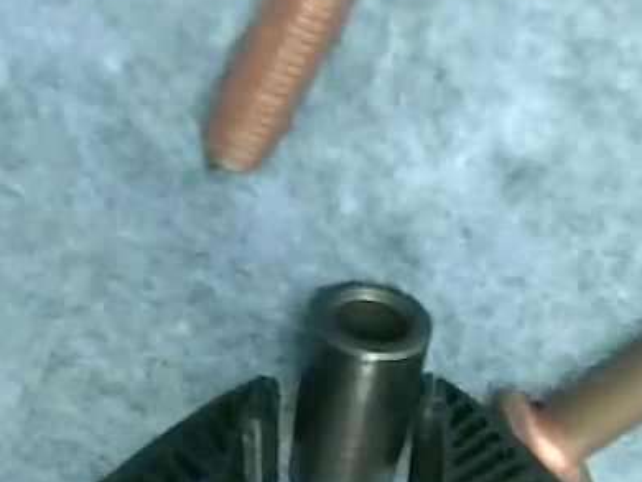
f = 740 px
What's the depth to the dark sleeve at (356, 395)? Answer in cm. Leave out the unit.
9.8

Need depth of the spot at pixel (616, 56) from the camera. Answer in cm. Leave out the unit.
9.0

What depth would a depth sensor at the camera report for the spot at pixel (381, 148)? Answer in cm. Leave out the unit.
9.9

